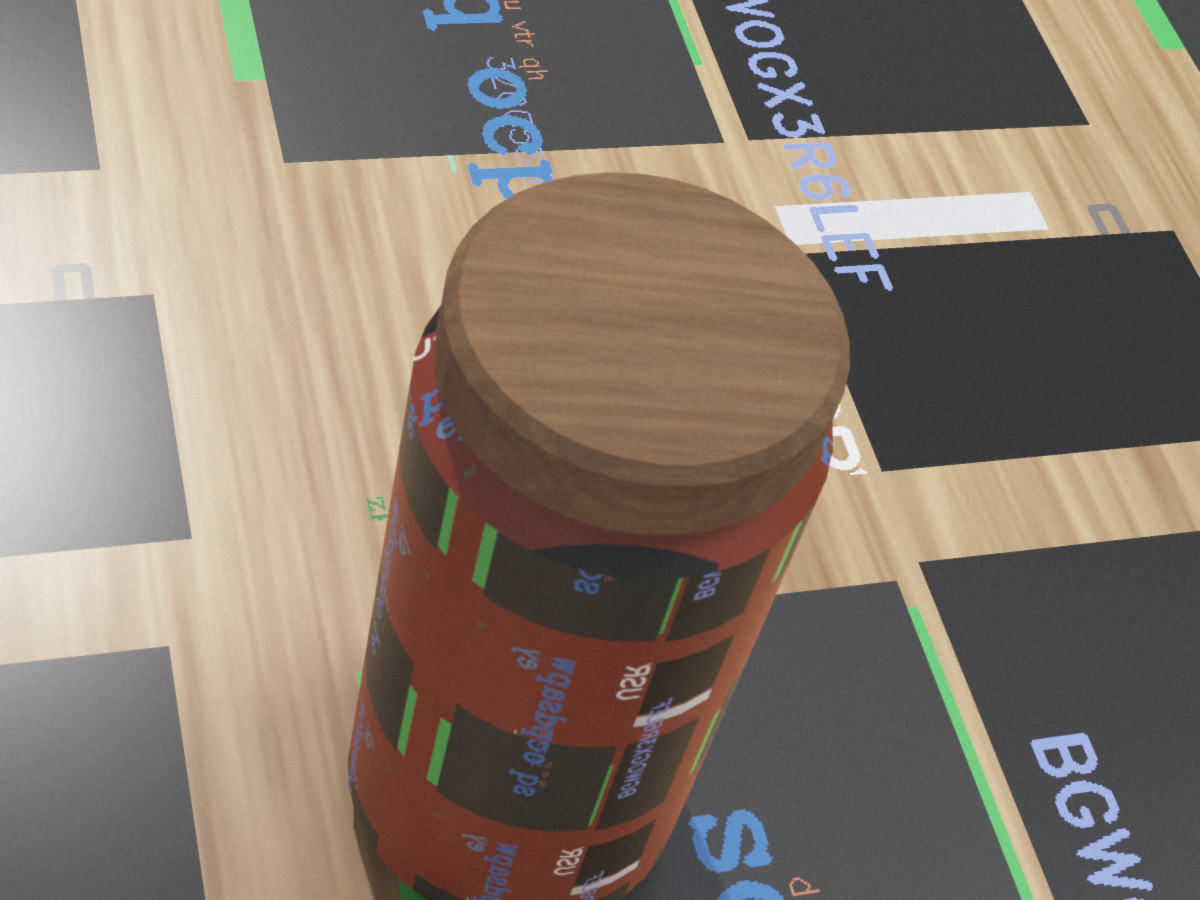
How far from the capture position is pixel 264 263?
0.46 metres

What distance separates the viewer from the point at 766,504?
0.28 metres

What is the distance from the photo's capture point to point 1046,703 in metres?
0.42

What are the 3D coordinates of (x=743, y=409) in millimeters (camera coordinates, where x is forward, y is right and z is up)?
(273, 19, 5)

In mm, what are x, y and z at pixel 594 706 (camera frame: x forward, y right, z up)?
(304, -1, -38)

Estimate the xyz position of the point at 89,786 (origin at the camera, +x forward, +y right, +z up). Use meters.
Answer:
(0.371, -0.093, -0.061)

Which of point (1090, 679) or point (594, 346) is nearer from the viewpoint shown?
point (594, 346)

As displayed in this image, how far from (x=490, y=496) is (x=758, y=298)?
0.05 m

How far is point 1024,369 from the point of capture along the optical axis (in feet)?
1.57

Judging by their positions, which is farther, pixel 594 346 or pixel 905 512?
pixel 905 512

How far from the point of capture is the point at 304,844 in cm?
37.2

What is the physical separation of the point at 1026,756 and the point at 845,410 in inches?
3.60

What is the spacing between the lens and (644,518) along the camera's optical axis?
0.27 m

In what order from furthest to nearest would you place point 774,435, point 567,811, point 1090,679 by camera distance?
1. point 1090,679
2. point 567,811
3. point 774,435

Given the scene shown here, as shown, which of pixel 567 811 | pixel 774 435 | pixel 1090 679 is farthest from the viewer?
pixel 1090 679

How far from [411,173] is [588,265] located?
0.21m

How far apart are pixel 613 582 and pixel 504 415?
0.03m

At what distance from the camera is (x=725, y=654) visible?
30.6 cm

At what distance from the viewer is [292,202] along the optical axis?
0.47m

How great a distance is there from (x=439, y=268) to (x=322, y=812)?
0.14 meters

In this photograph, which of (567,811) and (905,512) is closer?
(567,811)

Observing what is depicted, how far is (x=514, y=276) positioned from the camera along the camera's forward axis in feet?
0.92

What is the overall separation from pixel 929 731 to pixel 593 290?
0.544 ft
